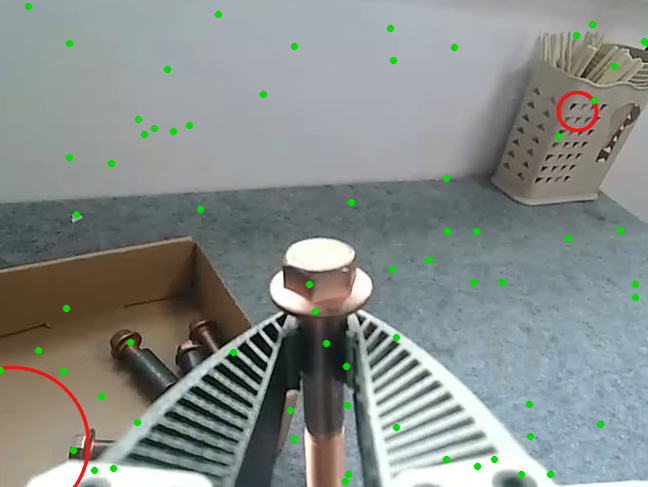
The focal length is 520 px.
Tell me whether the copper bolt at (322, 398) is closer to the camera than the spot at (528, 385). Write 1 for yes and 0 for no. 1
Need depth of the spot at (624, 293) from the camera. 530 mm
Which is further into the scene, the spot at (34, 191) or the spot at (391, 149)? the spot at (391, 149)
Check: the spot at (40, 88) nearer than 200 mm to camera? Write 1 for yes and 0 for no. 0
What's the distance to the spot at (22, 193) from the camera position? 453 mm
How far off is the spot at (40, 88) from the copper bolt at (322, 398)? 395 mm
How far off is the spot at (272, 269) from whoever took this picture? 448 mm
